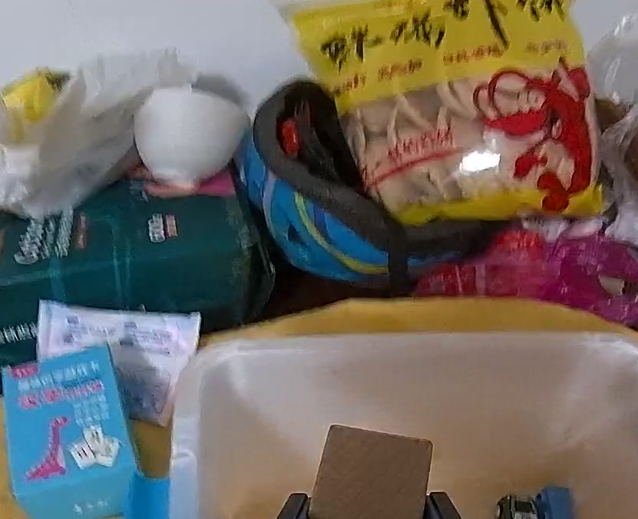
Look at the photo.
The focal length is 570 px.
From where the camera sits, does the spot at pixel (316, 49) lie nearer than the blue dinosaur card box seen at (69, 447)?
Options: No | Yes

No

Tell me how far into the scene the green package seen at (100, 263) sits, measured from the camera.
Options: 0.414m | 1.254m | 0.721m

0.414m

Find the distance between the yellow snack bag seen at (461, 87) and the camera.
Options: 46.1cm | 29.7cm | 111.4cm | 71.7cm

46.1cm

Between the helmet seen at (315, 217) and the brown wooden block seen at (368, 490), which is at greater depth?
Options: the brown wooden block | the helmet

the helmet

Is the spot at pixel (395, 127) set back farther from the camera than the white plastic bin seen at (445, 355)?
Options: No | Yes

Yes

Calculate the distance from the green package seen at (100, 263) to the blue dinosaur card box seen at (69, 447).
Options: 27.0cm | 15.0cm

15.0cm

